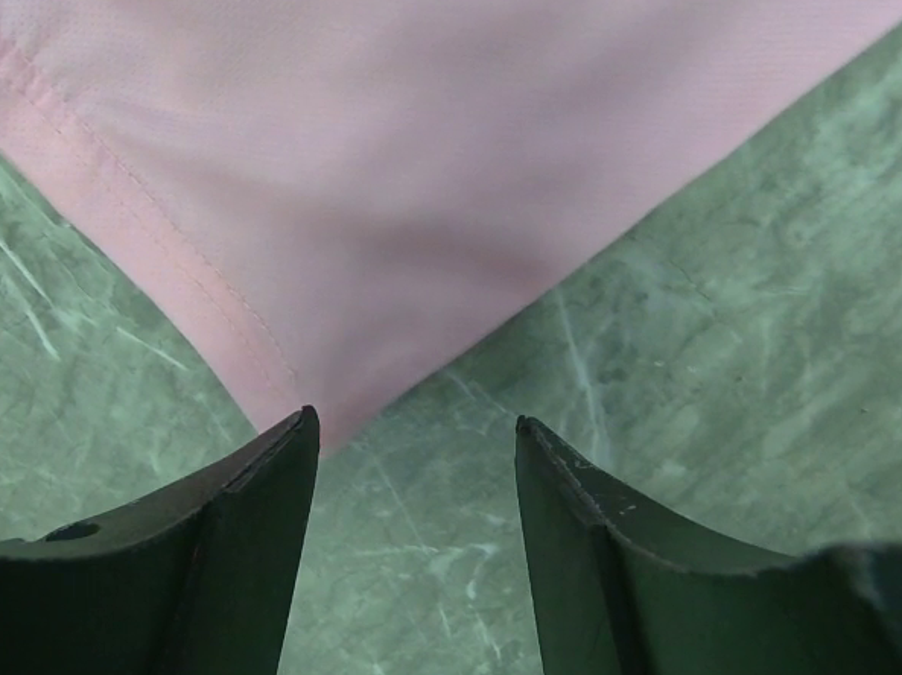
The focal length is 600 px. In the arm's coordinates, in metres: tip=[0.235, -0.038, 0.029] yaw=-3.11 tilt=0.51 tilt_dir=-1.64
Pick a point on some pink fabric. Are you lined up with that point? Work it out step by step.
Pink fabric: at (341, 178)
Spot straight below the gripper: (414, 390)
Error right in the image ~ -0.017 m
Error up in the image ~ 0.059 m
Image right, in the arm's axes = (cos(yaw), sin(yaw)) = (cos(-3.11), sin(-3.11)) = (-1.000, -0.032)
Image up, in the arm's axes = (-sin(yaw), cos(yaw)) = (0.032, -1.000)
Move = error right * image right + error up * image up = -0.017 * (-1.000, -0.032) + 0.059 * (0.032, -1.000) = (0.019, -0.058) m
New position = tip + move = (0.235, -0.038) + (0.019, -0.058) = (0.254, -0.096) m
Length of the move = sqrt(0.019**2 + (-0.058)**2) = 0.061 m
Lined up (within 0.02 m)? 0.061 >= 0.02, so no
